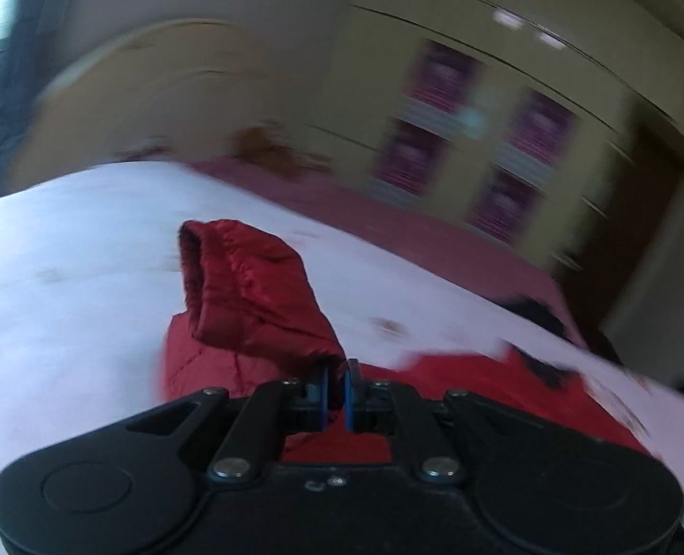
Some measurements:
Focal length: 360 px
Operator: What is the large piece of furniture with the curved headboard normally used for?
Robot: It is normally used for sleeping or resting on.
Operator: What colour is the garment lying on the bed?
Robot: The garment is red.
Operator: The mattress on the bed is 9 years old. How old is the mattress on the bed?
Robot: 9 years old.
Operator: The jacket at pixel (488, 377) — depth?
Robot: 372 millimetres.
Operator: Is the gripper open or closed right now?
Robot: Closed, pinching some fabric.
